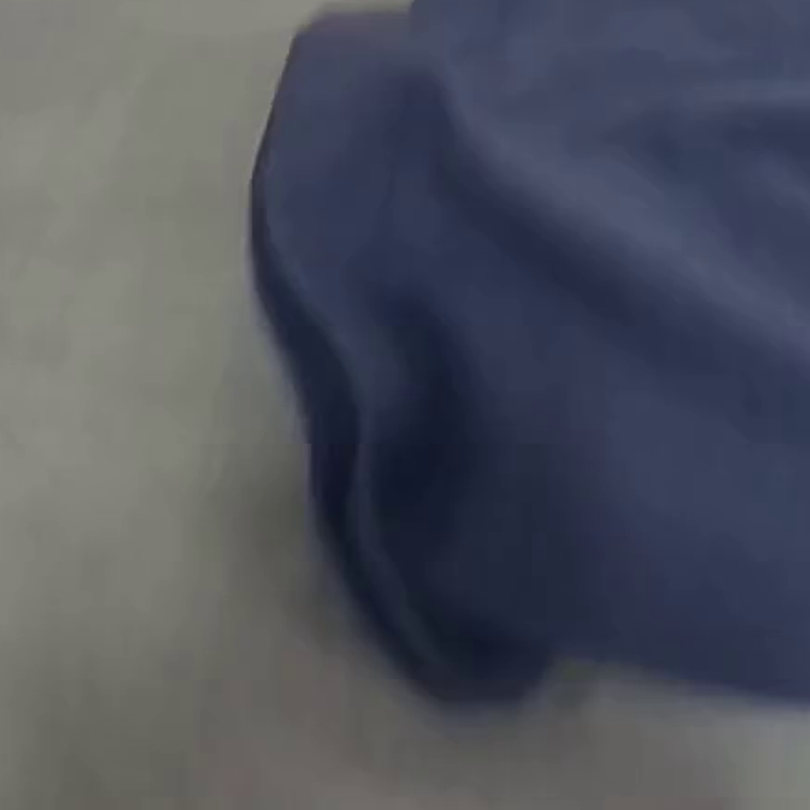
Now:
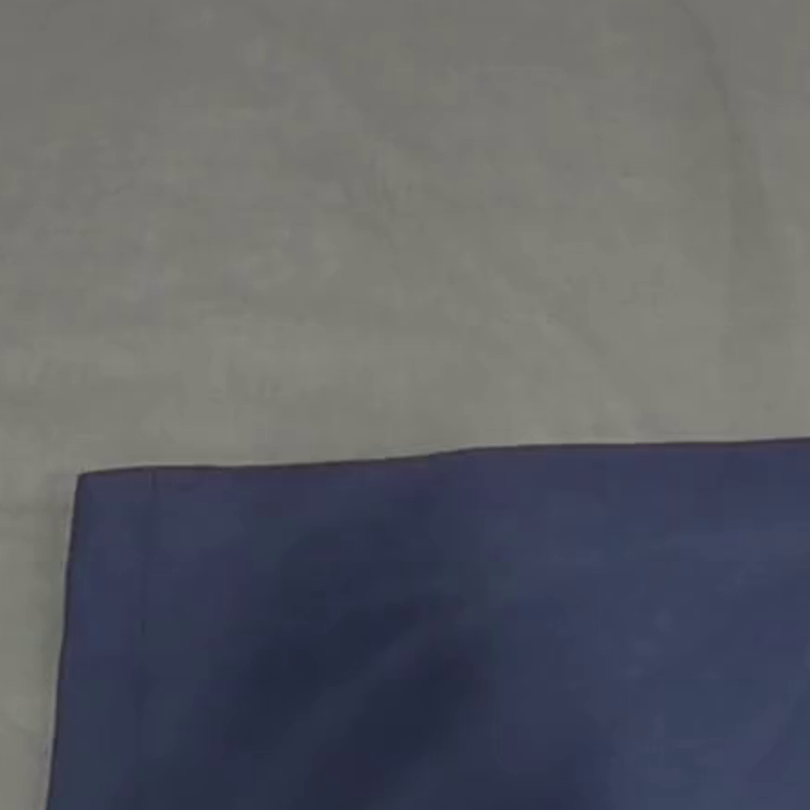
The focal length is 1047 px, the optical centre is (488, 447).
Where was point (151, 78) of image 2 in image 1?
out of view
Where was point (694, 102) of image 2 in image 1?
out of view
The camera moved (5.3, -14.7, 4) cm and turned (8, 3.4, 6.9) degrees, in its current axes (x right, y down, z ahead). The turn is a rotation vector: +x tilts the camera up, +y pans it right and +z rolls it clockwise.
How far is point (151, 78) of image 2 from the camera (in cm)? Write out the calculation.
Match in image 1: out of view, so can't triangulate
Depth ~ 35.5 cm
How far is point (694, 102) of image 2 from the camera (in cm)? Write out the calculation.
Match in image 1: out of view, so can't triangulate
Depth ~ 36.6 cm
